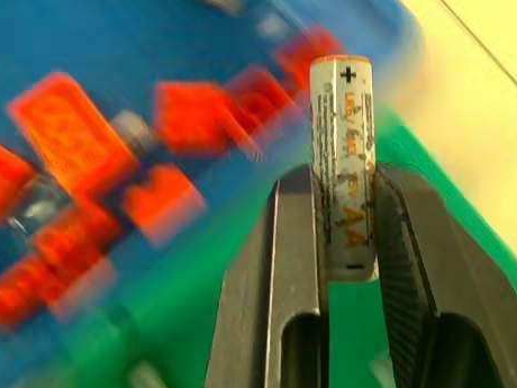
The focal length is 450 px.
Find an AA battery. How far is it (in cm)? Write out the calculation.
Location: (343, 170)
Endpoints: (340, 55), (347, 280)
Apparent size = √((347 - 340)² + (280 - 55)²) = 225 px
True size ≈ 4.8 cm
Depth = focal length · true size / apparent size = 450 · 4.8 / 225 = 9.6 cm
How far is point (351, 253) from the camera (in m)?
0.090
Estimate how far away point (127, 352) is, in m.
0.166
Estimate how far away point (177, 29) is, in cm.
22.5
